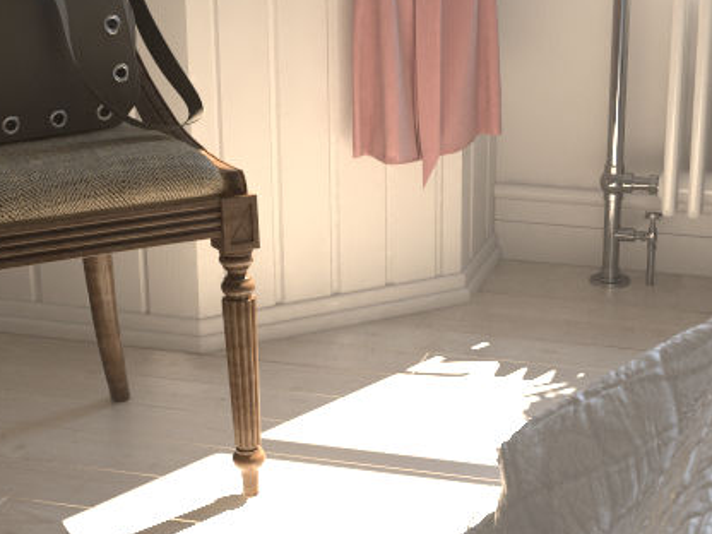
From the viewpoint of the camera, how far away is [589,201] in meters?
2.96

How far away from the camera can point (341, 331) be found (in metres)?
2.68

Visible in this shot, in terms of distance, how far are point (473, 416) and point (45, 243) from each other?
76 centimetres

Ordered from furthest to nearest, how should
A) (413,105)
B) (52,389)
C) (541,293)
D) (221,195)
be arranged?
(541,293) → (413,105) → (52,389) → (221,195)

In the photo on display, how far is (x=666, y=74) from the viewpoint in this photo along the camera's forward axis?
2860 millimetres

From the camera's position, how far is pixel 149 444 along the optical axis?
2.24 meters

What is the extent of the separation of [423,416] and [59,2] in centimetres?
84

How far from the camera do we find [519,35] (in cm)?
293

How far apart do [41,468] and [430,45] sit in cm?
96

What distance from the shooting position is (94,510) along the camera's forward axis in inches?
80.3

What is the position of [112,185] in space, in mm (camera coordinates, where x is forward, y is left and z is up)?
(1882, 298, 100)

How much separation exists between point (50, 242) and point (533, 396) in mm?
865

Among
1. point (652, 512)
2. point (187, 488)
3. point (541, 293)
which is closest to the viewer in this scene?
point (652, 512)

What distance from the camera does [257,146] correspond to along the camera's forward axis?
2546mm

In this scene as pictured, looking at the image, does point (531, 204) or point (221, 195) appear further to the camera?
point (531, 204)

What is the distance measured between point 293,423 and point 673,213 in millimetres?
897

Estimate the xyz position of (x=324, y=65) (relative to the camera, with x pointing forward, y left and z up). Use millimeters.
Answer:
(2561, 52, 340)

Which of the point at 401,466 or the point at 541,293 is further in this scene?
the point at 541,293

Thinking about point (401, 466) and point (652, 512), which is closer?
point (652, 512)

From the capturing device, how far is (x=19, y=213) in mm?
1835

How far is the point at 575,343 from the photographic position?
8.54 ft

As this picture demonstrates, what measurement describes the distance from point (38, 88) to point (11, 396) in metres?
0.66

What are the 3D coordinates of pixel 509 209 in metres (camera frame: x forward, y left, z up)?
(3.03, -0.31, 0.12)
